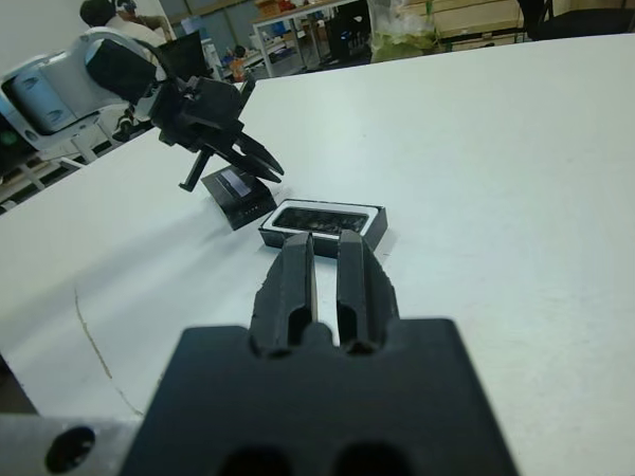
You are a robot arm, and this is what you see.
Prompt: Tell me: the surface at (82,184) or the surface at (398,57), which is nearer the camera? Use a full sentence.
Response: Between the surface at (82,184) and the surface at (398,57), the lens is nearest to the surface at (82,184).

Prompt: What's the distance from my viewpoint to the surface at (60,309)? (in cm) No need to be exact. Use a full sentence.
Response: The z-distance from the camera to the surface at (60,309) is 31cm.

Prompt: Which of these two is further from the camera: the surface at (297,6), the surface at (14,37)? Use a full sentence.
Response: Of the surface at (297,6) and the surface at (14,37), the one sitting further away is the surface at (297,6).

Prompt: Depth of the surface at (624,374) from the viewer? (in cm) No need to be exact. Use a full sentence.
Response: The depth of the surface at (624,374) is 14cm.

Prompt: Work out how far the surface at (297,6) is from the surface at (14,37). (in cm) No need to be exact. Use a full sentence.
Response: The surface at (297,6) and the surface at (14,37) sit about 283cm from each other.

